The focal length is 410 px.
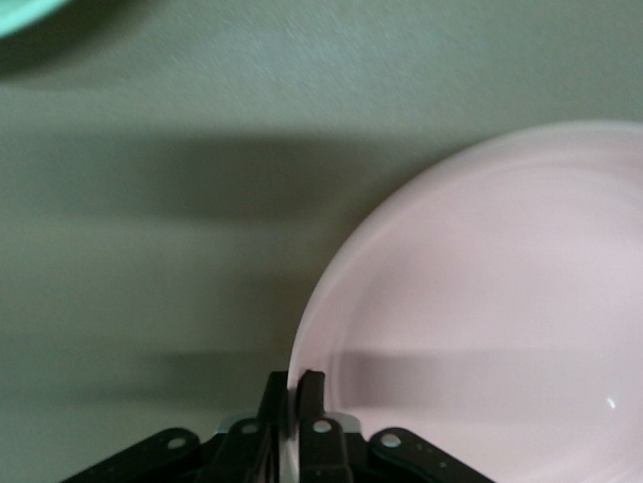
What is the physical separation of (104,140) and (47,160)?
0.067 ft

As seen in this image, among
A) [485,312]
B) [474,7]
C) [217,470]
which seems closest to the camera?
[217,470]

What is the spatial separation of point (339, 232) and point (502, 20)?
0.282 feet

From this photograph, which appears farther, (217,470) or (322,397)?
(322,397)

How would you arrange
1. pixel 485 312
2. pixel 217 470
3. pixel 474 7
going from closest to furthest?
pixel 217 470 < pixel 474 7 < pixel 485 312

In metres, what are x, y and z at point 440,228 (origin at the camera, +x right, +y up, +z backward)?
(0.042, 0.005, -0.144)

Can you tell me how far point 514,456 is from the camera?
17.3 centimetres

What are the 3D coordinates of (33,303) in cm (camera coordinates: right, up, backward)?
(-10.5, -2.3, -14.9)

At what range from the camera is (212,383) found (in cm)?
16.2

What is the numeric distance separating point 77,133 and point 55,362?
0.286ft

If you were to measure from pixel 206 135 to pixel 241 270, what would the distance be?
48mm

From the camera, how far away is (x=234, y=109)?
0.133 metres

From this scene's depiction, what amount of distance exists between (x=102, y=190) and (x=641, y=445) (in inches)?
9.13

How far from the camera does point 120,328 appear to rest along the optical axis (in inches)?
6.03

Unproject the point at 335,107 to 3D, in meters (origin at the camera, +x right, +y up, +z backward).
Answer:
(0.005, 0.044, -0.134)

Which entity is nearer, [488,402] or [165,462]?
[165,462]

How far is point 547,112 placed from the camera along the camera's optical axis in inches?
5.45

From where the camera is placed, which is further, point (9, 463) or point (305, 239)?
point (9, 463)

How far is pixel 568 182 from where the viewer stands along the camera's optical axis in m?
0.140

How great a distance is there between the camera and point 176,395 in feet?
0.535

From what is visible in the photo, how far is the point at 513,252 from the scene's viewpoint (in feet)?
0.486

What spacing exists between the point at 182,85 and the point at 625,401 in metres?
0.207

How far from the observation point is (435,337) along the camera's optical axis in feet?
0.514
